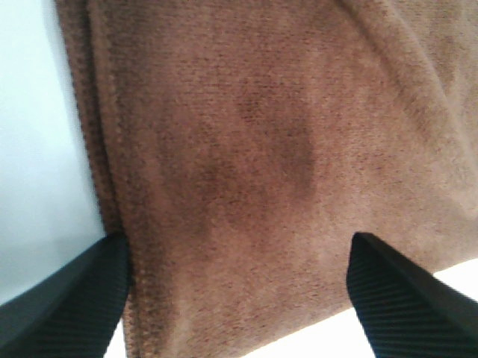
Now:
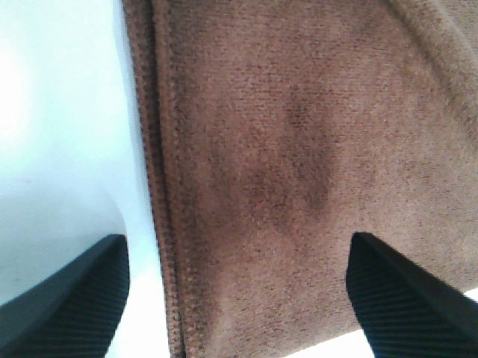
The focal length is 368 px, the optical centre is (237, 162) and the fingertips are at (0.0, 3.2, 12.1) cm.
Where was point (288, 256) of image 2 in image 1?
[245, 253]
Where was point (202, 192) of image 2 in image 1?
[153, 190]
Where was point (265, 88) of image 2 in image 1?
[214, 81]
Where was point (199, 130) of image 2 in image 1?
[144, 125]
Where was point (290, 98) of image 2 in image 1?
[240, 92]
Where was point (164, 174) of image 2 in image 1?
[110, 173]
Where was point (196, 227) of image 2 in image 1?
[148, 228]
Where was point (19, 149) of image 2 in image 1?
out of view
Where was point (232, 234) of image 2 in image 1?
[186, 233]
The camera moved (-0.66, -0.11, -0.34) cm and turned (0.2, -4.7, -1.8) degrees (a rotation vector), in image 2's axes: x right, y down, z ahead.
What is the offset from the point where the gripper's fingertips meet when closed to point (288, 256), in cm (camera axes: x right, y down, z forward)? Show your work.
In image 1: (245, 253)
Lens distortion: small
Corrected for the turn = (245, 253) rotated by (-0.2, 4.7, 1.8) degrees = (272, 255)
Parallax in x = 272 − 288 = -16 px
Pixels from centre = 272 − 237 = 35 px
Depth = (focal length × move right − pixels from centre × move ahead) / parallax = (368 × (-0.66) − 35 × (-0.34)) / (-16) = (-242.88 − (-11.9)) / (-16) = -230.98 / (-16) = 14.4 cm
Right of the camera = (x − centre x) × depth / focal length = (288 − 237) × 14.4 / 368 = 2.0 cm
Down from the camera = (y − centre y) × depth / focal length = (256 − 162) × 14.4 / 368 = 3.7 cm
From the fingertips = (right, down, depth) − fingertips = (2.0, 3.7, 14.4) − (0.0, 3.2, 12.1) = (2.0, 0.5, 2.3) cm
If I closed now, would that point be between the fingertips? no
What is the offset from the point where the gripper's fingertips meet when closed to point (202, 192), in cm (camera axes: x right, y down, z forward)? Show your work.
In image 1: (153, 190)
Lens distortion: small
Corrected for the turn = (153, 190) rotated by (-0.2, 4.7, 1.8) degrees = (183, 189)
Parallax in x = 183 − 202 = -19 px
Pixels from centre = 183 − 237 = -54 px
Depth = (focal length × move right − pixels from centre × move ahead) / parallax = (368 × (-0.66) − (-54) × (-0.34)) / (-19) = (-242.88 − 18.36) / (-19) = -261.24 / (-19) = 13.7 cm
Right of the camera = (x − centre x) × depth / focal length = (202 − 237) × 13.7 / 368 = -1.3 cm
Down from the camera = (y − centre y) × depth / focal length = (192 − 162) × 13.7 / 368 = 1.1 cm
From the fingertips = (right, down, depth) − fingertips = (-1.3, 1.1, 13.7) − (0.0, 3.2, 12.1) = (-1.3, -2.1, 1.6) cm
If I closed now, would that point be between the fingertips? no
